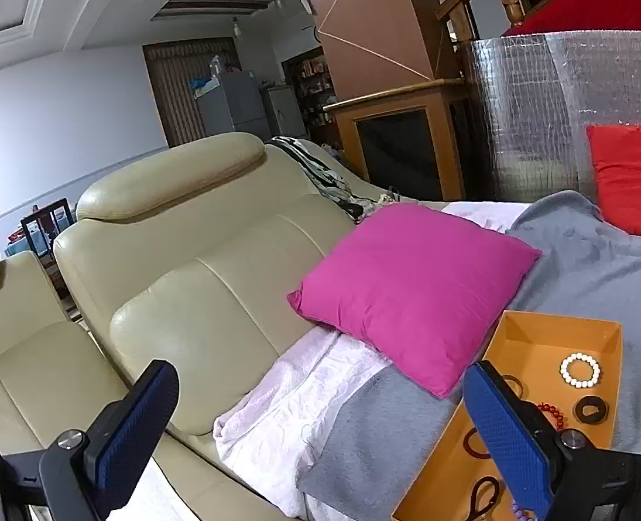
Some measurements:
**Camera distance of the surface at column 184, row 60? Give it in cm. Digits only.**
415.9

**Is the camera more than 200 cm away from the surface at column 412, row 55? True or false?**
false

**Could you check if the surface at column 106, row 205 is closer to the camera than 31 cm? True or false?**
false

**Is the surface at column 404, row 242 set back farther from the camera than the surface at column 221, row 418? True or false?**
true

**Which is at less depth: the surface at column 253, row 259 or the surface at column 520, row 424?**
surface at column 520, row 424

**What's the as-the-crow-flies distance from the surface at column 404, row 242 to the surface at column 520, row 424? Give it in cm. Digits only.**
60.5

